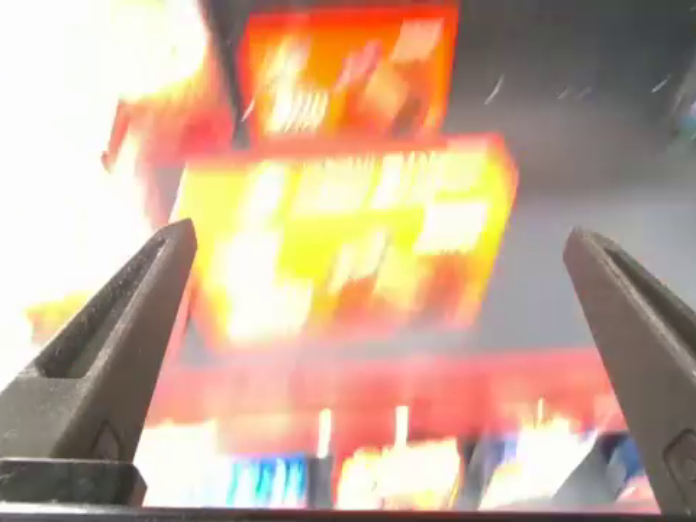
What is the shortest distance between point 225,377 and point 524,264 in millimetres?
200

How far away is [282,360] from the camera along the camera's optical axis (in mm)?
270

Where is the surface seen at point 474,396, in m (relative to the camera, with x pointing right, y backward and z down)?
(0.076, -0.284, 0.081)

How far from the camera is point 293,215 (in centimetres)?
23.5

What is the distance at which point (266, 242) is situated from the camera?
0.236 metres

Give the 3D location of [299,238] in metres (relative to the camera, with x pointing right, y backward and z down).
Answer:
(-0.024, -0.235, -0.011)

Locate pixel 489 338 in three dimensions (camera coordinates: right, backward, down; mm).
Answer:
(82, -275, 45)

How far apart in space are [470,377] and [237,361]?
0.135 metres

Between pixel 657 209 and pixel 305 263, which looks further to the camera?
pixel 657 209

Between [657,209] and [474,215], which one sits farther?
[657,209]

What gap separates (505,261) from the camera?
12.35 inches

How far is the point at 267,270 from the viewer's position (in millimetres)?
248

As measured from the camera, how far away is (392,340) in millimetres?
276

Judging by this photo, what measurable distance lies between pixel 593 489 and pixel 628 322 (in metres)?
0.552

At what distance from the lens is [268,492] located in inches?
19.75

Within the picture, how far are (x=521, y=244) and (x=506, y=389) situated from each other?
0.327 feet

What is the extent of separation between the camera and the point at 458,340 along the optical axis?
0.275m

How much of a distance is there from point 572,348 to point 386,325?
0.108 m

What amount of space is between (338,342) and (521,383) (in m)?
0.110

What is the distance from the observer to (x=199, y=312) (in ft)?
0.961
